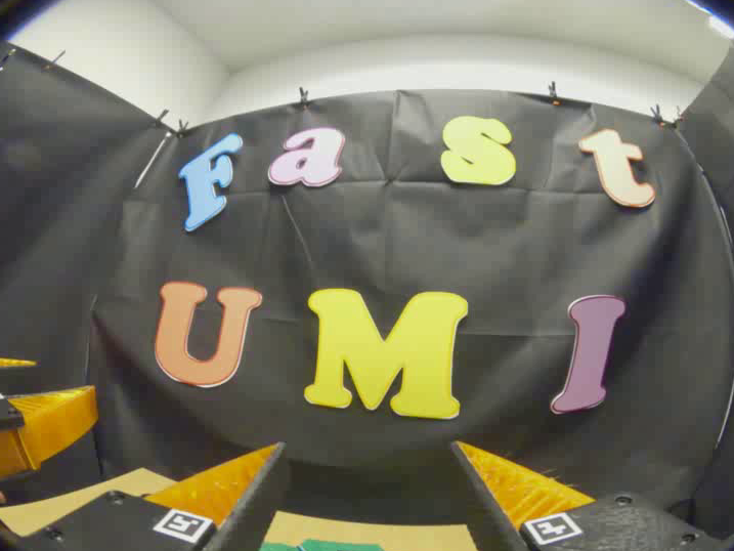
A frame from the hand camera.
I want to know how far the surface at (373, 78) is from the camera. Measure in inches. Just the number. 64.9
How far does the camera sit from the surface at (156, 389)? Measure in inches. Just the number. 27.9
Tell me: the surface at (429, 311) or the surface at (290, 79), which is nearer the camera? surface at (429, 311)
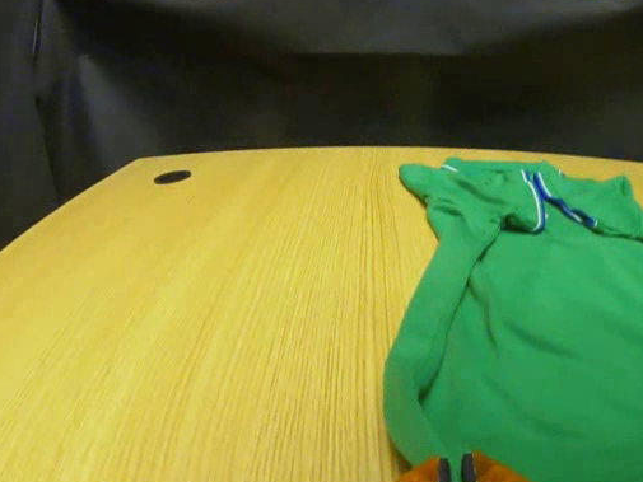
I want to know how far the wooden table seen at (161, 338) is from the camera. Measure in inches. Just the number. 9.2
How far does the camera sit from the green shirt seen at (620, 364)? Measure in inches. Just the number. 6.5
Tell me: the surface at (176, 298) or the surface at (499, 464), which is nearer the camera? surface at (499, 464)
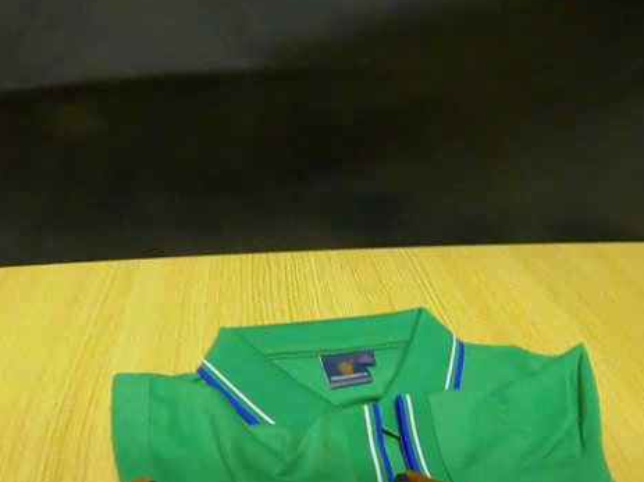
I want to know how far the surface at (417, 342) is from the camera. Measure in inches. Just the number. 9.9
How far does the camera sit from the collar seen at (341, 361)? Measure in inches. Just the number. 10.0
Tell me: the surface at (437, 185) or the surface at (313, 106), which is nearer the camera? surface at (313, 106)
